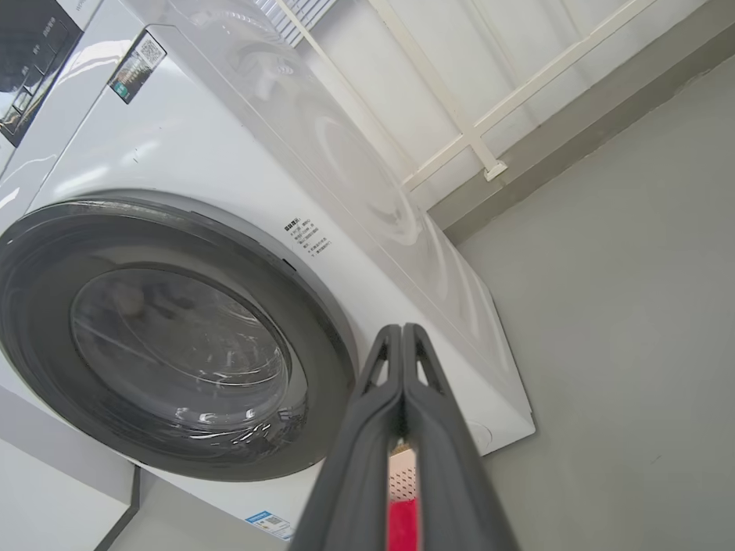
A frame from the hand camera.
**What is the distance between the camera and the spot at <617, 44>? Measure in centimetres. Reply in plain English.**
Seen from the camera, the spot at <617, 44> lies at a depth of 104.2 centimeters.

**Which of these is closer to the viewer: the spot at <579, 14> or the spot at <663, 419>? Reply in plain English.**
Comparing the spot at <579, 14> and the spot at <663, 419>, the smaller distance from the camera belongs to the spot at <663, 419>.

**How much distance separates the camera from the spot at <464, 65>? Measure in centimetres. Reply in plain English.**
In this image, the depth of the spot at <464, 65> is roughly 107.5 centimeters.

